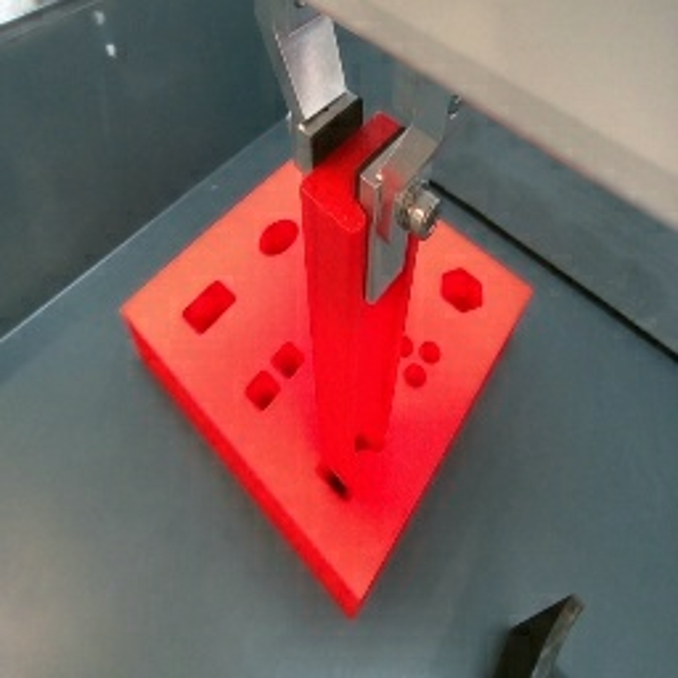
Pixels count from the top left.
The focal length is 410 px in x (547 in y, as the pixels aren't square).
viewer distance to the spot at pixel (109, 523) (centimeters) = 28.1
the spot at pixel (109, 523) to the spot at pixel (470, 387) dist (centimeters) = 25.7
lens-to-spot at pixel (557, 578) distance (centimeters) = 27.8
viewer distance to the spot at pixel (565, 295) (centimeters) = 39.5
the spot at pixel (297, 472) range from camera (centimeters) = 25.3
